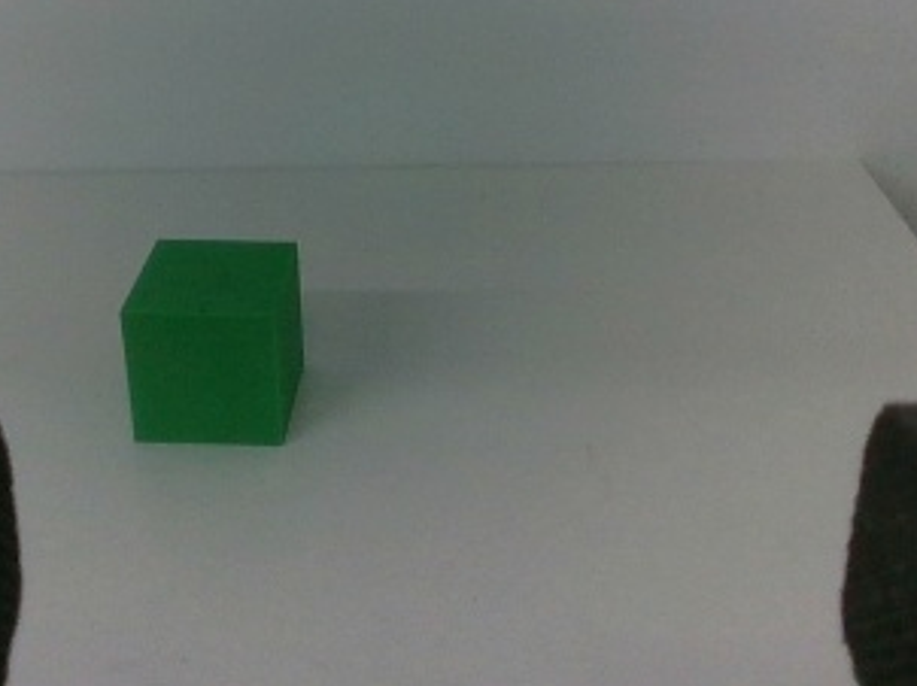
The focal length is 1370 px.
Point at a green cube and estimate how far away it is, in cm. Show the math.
Position in the image: (211, 314)
Edges: (212, 241), (212, 441)
Size in the image = 441 - 241 = 200 px
Real size: about 6.8 cm
Distance from the camera = focal length * real size / size in the image = 1370 * 6.8 / 200 = 46.6 cm
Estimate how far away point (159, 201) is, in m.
0.63
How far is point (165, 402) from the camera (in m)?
0.45
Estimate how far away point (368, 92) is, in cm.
64.5
